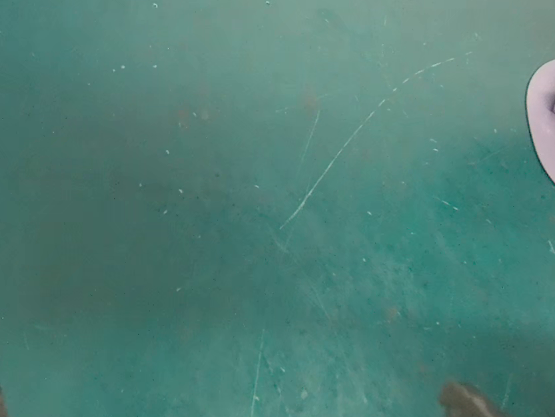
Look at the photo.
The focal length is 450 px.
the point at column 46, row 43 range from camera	196 mm
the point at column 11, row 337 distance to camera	169 mm
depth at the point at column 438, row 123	235 mm
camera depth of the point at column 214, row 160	203 mm
